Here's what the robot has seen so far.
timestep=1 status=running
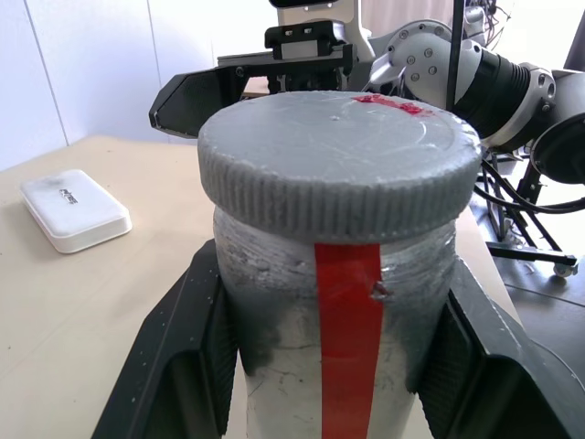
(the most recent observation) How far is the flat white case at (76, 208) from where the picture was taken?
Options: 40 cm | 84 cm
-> 40 cm
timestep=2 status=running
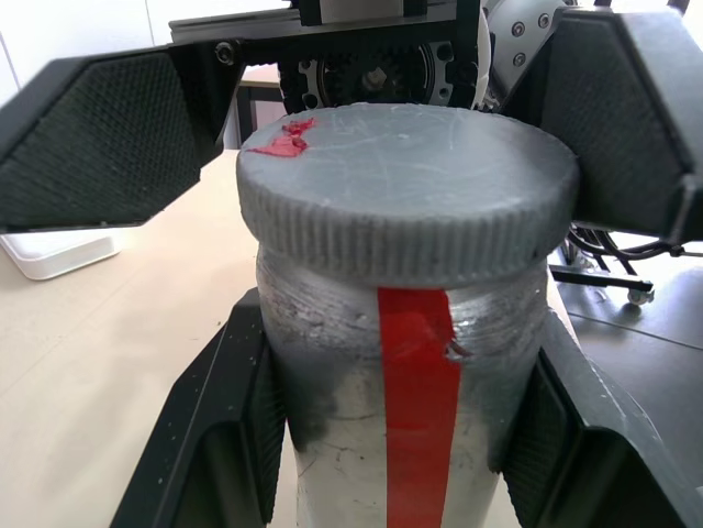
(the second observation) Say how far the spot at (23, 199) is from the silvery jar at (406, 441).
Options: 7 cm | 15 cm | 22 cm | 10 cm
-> 7 cm
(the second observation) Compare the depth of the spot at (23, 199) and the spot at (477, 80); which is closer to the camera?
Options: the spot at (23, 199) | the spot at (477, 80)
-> the spot at (23, 199)
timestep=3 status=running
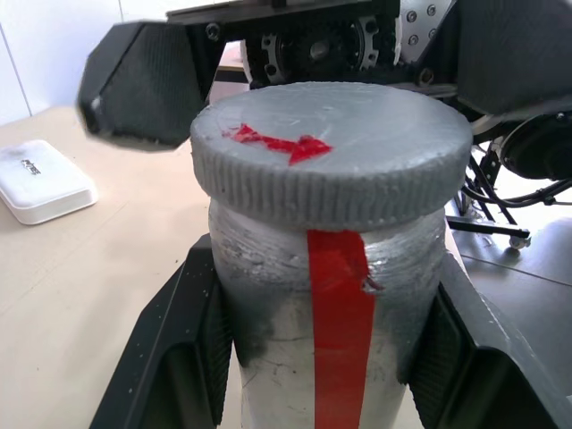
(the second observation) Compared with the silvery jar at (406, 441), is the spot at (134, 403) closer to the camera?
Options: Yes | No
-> No
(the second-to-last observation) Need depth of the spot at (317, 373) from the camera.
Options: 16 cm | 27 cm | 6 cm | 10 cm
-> 6 cm
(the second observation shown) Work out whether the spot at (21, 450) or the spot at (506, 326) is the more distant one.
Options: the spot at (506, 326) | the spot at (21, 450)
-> the spot at (21, 450)
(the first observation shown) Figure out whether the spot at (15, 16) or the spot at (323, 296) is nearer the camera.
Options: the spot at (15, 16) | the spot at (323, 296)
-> the spot at (323, 296)
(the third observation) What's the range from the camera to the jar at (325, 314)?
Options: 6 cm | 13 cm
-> 6 cm
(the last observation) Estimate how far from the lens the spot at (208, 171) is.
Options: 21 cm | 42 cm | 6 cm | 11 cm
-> 6 cm
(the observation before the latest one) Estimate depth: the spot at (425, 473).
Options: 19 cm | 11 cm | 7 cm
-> 7 cm
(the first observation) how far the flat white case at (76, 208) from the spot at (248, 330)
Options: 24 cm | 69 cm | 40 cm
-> 40 cm
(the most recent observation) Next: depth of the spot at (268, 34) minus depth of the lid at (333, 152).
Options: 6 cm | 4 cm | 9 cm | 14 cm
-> 6 cm
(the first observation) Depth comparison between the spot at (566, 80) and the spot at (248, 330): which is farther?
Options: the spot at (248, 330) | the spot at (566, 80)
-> the spot at (566, 80)
